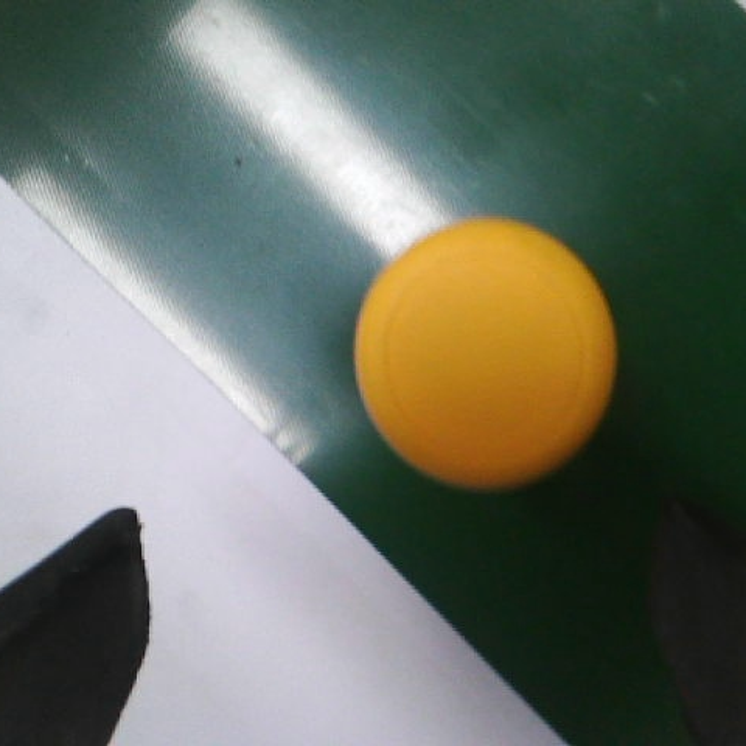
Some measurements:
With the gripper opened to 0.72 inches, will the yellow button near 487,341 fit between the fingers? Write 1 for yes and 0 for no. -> 0
